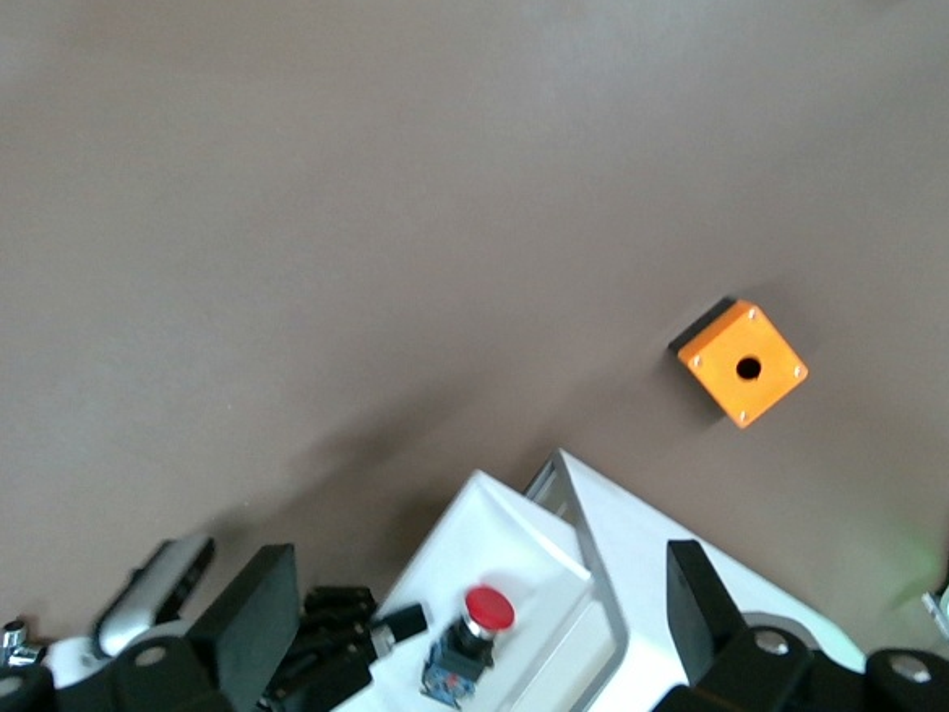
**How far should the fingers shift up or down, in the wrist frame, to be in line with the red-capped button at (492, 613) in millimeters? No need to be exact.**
down 173 mm

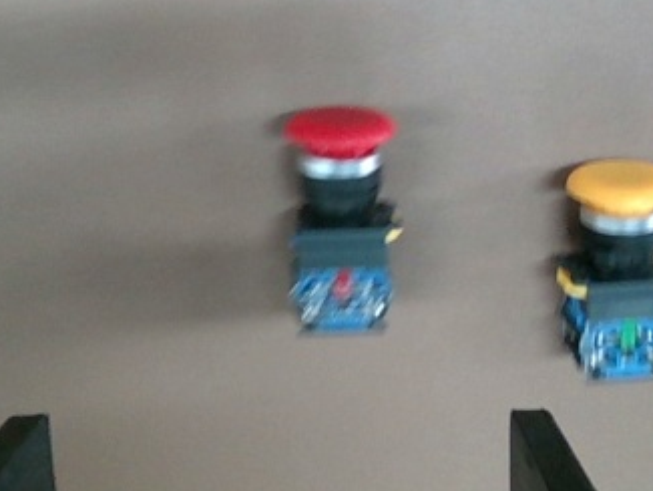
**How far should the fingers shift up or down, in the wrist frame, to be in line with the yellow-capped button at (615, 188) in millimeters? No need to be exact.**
up 31 mm

